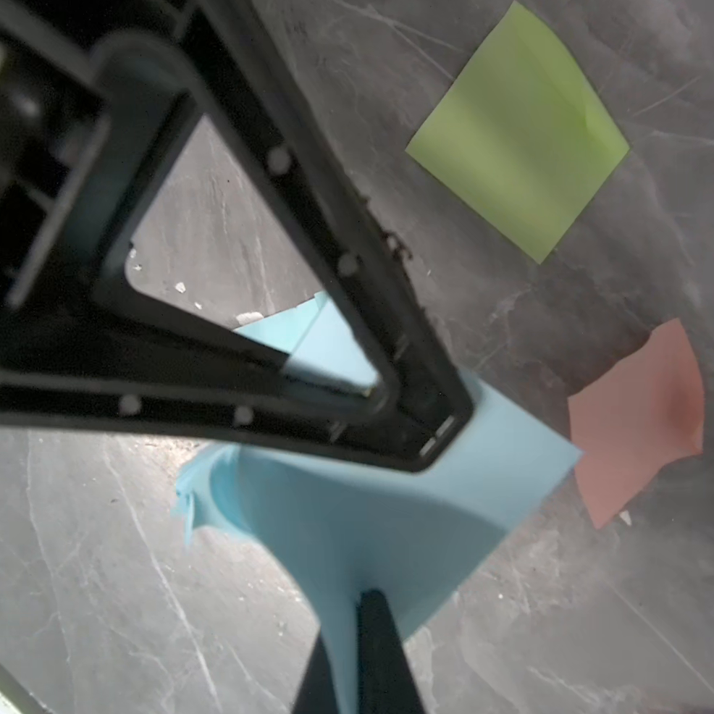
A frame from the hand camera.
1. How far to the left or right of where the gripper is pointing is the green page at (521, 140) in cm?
7.3 to the right
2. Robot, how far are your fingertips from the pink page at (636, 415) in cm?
16.4
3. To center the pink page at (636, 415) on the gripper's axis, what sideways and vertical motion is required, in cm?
12.0 to the right, then 2.8 down
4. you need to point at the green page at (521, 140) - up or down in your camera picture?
up
